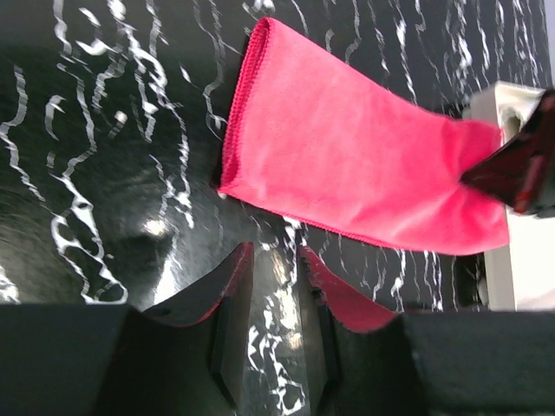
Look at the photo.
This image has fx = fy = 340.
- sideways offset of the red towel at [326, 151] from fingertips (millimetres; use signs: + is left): -43
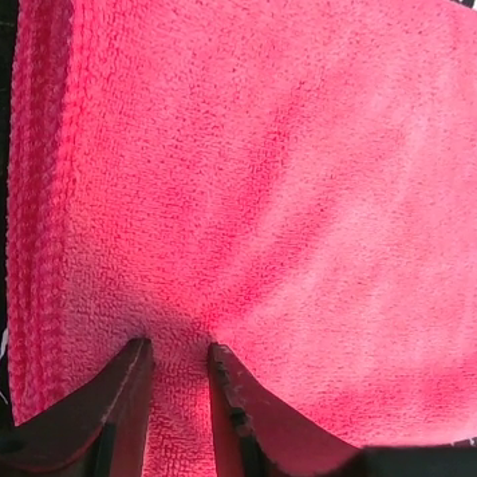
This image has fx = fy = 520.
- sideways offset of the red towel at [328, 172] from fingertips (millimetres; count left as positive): -47
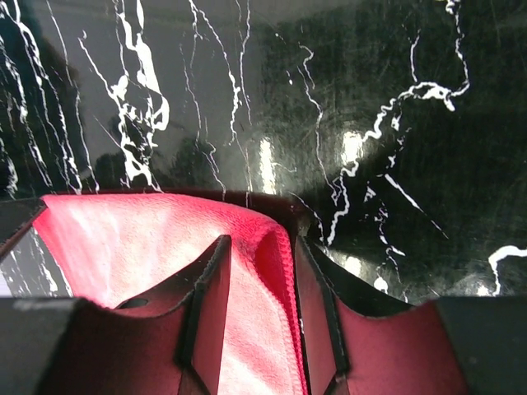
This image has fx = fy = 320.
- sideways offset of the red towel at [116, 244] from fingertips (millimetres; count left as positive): +117
